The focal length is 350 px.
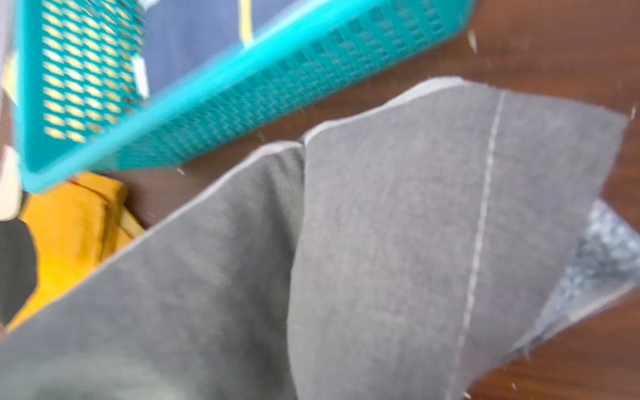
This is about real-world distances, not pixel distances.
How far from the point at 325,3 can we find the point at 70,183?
0.363 m

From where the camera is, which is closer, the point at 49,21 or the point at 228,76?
the point at 228,76

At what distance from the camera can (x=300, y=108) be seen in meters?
0.257

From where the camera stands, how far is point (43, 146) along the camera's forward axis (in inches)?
9.95

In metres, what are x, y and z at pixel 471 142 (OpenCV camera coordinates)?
(0.034, -0.012, 0.080)

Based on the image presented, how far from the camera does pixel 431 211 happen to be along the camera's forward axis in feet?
0.250

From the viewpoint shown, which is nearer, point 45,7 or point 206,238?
point 206,238

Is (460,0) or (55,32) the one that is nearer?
(460,0)

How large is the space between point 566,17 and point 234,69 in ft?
0.591

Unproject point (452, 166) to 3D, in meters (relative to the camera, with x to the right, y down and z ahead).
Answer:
(0.030, -0.007, 0.079)

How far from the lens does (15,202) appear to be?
441 mm

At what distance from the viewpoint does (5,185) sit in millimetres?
461

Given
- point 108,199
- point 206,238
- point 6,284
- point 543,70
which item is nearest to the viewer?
point 206,238

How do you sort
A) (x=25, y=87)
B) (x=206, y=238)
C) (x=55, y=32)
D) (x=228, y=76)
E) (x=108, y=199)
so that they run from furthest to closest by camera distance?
(x=108, y=199) > (x=55, y=32) > (x=25, y=87) > (x=228, y=76) > (x=206, y=238)

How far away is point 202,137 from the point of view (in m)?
0.257

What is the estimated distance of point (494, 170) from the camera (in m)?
0.076

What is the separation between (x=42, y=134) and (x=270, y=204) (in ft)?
0.740

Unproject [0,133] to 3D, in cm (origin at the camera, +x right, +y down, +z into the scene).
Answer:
(-50.8, -9.7, 54.0)

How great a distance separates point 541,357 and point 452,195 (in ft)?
0.516

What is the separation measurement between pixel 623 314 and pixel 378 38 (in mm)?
175

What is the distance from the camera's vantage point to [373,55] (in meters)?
0.207

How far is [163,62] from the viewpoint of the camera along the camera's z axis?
306 millimetres

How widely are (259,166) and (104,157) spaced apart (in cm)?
14.4
